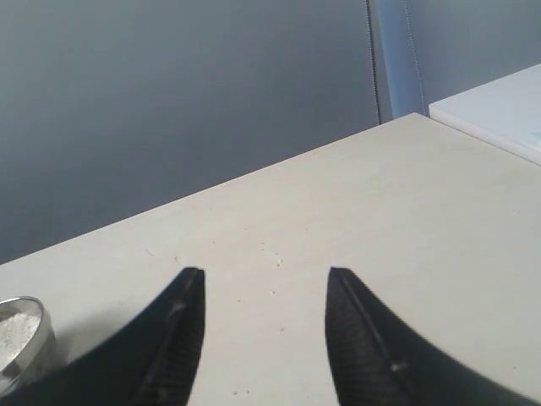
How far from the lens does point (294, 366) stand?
1.131 feet

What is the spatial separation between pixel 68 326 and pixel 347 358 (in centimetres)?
47.2

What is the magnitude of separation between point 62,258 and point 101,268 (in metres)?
0.101

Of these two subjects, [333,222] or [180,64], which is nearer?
[333,222]

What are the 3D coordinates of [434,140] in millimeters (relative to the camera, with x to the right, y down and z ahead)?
(242, -65, 611)

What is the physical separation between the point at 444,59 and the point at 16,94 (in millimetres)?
920

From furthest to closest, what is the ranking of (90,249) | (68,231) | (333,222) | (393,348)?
(68,231) > (90,249) > (333,222) > (393,348)

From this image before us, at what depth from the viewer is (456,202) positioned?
0.470 m

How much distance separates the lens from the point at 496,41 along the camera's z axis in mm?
991

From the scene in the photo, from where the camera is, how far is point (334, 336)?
108mm

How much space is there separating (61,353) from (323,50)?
766 millimetres

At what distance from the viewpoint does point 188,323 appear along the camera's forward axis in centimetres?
9.6

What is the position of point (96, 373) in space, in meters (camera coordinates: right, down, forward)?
(-0.027, 0.030, 0.067)

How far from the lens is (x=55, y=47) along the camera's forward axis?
784mm

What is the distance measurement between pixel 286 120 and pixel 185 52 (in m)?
0.272

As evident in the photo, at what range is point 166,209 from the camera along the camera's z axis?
677 mm

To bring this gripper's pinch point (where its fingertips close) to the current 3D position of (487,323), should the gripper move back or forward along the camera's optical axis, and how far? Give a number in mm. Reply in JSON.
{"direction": "forward", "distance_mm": 209}

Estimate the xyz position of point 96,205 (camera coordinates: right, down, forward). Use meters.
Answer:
(-0.376, 0.045, 0.913)

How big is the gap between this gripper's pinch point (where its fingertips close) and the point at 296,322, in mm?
283

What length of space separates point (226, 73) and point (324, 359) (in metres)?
0.680

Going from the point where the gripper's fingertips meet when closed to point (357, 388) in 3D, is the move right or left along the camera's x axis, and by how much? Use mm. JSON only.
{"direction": "right", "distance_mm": 19}

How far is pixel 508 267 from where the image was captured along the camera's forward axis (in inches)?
14.56

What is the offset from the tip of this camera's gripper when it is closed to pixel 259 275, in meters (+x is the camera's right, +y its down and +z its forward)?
(-0.011, 0.068, 0.340)

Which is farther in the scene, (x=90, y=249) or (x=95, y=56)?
(x=95, y=56)

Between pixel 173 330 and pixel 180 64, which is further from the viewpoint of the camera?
pixel 180 64

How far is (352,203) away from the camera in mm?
530

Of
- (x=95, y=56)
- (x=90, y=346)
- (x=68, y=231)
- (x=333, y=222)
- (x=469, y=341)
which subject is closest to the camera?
(x=469, y=341)
